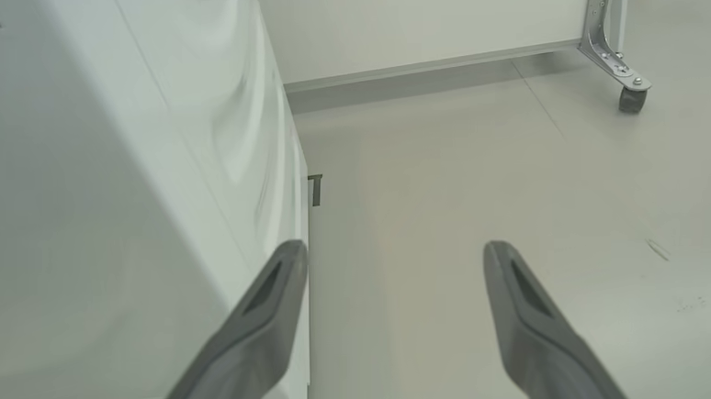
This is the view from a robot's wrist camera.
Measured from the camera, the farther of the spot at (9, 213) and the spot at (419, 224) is the spot at (419, 224).
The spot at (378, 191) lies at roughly 740 millimeters from the camera.
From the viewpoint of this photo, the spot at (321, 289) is 588 millimeters away.
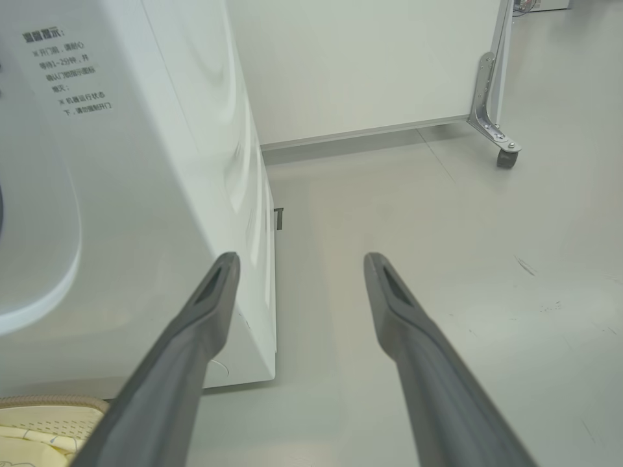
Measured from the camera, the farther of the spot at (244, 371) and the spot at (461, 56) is the spot at (461, 56).
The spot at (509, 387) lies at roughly 413 millimeters from the camera.
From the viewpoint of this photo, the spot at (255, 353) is 372 millimeters away.
